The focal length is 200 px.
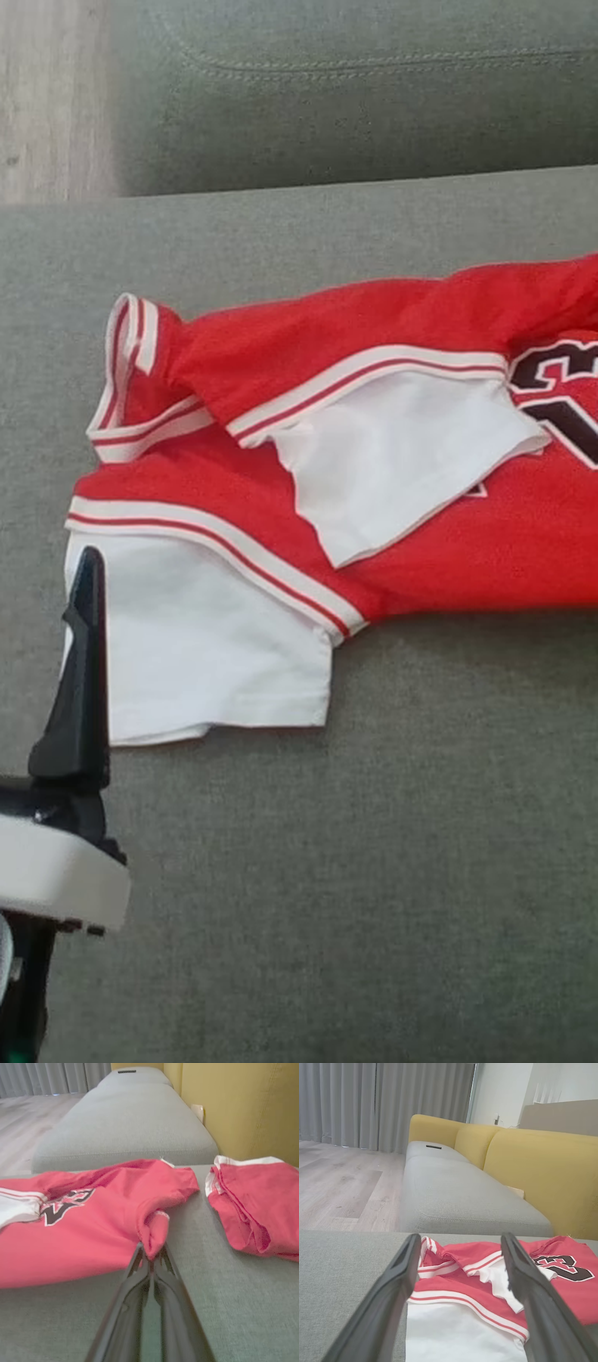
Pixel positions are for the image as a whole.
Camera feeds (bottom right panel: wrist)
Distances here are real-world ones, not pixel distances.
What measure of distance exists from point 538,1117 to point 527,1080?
1.378 feet

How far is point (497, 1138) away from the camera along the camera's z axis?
5.010ft

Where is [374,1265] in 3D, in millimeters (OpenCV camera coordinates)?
(-116, 84, 322)

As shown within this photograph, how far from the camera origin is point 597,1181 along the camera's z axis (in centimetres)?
66.3

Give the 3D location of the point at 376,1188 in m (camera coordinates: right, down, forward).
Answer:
(-0.606, -0.197, 1.756)

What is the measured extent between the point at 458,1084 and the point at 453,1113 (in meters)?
0.43

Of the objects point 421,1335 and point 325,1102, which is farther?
point 325,1102

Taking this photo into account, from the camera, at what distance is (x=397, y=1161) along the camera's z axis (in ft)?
9.68

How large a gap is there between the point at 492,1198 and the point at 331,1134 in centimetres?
342.8

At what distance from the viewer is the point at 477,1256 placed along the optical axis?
323 millimetres

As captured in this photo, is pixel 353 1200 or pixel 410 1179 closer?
pixel 410 1179

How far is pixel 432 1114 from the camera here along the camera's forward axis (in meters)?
3.43

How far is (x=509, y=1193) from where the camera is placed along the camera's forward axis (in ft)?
3.21

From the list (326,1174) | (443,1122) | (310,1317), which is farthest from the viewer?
(443,1122)

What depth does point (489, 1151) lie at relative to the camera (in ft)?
5.27

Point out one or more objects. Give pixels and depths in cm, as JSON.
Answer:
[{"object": "white cloth", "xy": [459, 1333], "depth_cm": 21.5}]

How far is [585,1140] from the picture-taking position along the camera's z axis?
2.540 feet

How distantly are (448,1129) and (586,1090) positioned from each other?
1651 mm
